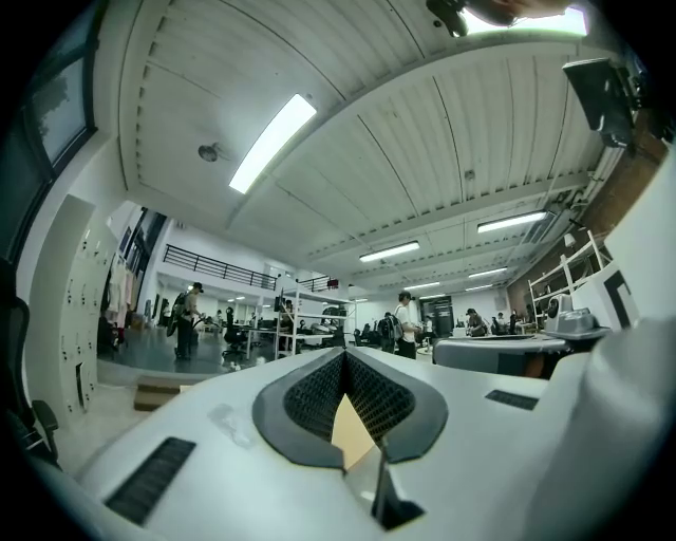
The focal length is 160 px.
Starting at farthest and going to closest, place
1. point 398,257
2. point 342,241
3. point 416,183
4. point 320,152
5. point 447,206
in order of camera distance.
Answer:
1. point 398,257
2. point 342,241
3. point 447,206
4. point 416,183
5. point 320,152

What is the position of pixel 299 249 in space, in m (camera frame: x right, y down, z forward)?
(-0.946, -0.448, 3.495)

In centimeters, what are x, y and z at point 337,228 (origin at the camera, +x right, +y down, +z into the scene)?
(-7.5, -71.9, 273.9)

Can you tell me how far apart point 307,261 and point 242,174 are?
259.6 centimetres

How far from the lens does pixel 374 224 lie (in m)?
2.606

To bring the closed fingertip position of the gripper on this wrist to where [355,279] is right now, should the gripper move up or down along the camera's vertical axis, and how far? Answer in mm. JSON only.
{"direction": "down", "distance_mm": 228}

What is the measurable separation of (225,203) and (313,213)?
136.7 centimetres

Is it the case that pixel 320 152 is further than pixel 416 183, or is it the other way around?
pixel 416 183

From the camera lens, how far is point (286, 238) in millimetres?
3033

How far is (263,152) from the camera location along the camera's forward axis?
1043 mm

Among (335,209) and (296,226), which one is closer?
(335,209)

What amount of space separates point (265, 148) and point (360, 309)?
549.0 centimetres

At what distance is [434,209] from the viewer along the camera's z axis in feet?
7.072

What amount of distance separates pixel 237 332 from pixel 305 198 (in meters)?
3.374

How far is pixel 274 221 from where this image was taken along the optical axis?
2.509m

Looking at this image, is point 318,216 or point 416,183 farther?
point 318,216

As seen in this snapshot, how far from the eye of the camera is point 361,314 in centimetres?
574.4

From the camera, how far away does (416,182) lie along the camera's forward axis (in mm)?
1724

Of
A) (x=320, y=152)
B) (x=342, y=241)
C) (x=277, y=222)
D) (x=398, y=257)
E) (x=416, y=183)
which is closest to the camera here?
(x=320, y=152)

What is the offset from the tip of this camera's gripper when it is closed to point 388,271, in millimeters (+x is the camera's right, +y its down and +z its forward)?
(1280, -22, 4243)

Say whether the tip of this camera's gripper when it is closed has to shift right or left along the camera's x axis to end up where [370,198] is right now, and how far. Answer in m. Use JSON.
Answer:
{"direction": "right", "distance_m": 0.376}

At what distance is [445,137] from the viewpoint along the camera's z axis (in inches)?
44.62

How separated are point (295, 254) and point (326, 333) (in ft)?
6.304

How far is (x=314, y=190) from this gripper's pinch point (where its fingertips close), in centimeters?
213.9

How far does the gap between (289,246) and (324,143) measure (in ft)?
7.777

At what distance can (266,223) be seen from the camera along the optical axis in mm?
2559

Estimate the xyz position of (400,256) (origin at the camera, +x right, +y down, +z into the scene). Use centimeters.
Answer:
(144.2, -33.5, 377.6)
